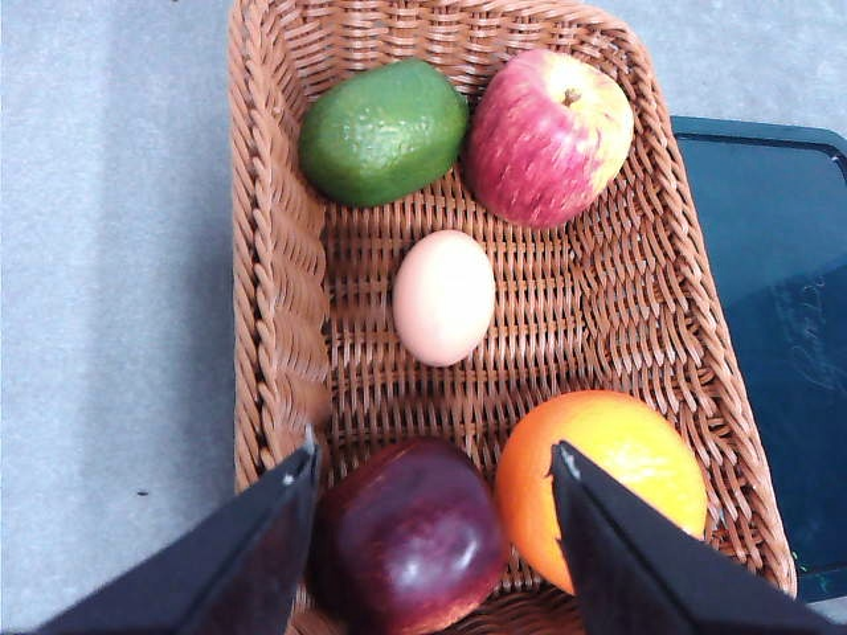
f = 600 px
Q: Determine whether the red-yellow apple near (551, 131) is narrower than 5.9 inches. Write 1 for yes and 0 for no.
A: 1
